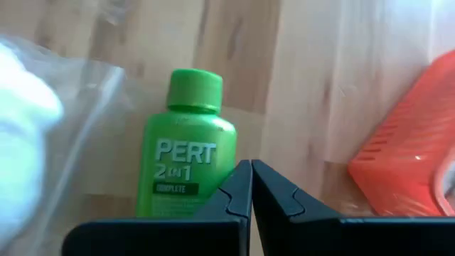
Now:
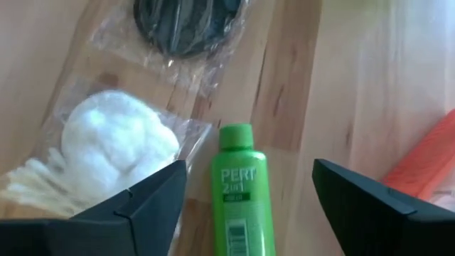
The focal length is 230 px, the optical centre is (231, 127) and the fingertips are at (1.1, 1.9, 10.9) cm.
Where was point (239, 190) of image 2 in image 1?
[183, 177]
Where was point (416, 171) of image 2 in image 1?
[412, 131]
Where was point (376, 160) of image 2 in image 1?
[357, 120]
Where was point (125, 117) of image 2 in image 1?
out of view
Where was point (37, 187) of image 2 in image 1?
out of view
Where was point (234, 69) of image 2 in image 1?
out of view
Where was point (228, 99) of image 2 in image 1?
[155, 29]
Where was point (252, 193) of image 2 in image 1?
[203, 185]
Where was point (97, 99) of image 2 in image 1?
out of view
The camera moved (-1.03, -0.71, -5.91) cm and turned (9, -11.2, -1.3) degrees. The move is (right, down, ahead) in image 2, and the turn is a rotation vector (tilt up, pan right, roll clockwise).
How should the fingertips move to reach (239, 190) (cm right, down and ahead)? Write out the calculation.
In image 1: (183, 177)
Lens distortion: small
Corrected for the turn = (183, 177) rotated by (-9, 11.2, 1.3) degrees = (226, 214)
Shift in y = 214 - 190 = 24 px
Pixels from centre = 214 - 127 = 87 px
Depth = (focal length × move down - pixels from centre × move ahead) / shift = (230 × (-0.71) - 87 × (-5.91)) / 24 = (-163.3 - (-514.17)) / 24 = 350.87 / 24 = 14.6 cm
Right of the camera = (x - centre x) × depth / focal length = (239 - 231) × 14.6 / 230 = 0.5 cm
Down from the camera = (y - centre y) × depth / focal length = (190 - 127) × 14.6 / 230 = 4.0 cm
Offset = (right, down, depth) - fingertips = (0.5, 4.0, 14.6) - (1.1, 1.9, 10.9) = (-0.6, 2.1, 3.7) cm
Between the fingers? no
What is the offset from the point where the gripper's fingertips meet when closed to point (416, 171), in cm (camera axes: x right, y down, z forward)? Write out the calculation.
In image 1: (412, 131)
Lens distortion: small
Corrected for the turn = (412, 131) rotated by (-9, 11.2, 1.3) degrees = (504, 178)
Shift in x = 504 - 416 = 88 px
Pixels from centre = 504 - 231 = 273 px
Depth = (focal length × move right - pixels from centre × move ahead) / shift = (230 × (-1.03) - 273 × (-5.91)) / 88 = (-236.9 - (-1613.43)) / 88 = 1376.53 / 88 = 15.6 cm
Right of the camera ≈ 12.7 cm
Down from the camera ≈ 3.0 cm
Offset = (right, down, depth) - fingertips = (12.7, 3.0, 15.6) - (1.1, 1.9, 10.9) = (11.6, 1.1, 4.7) cm
Between the fingers? no
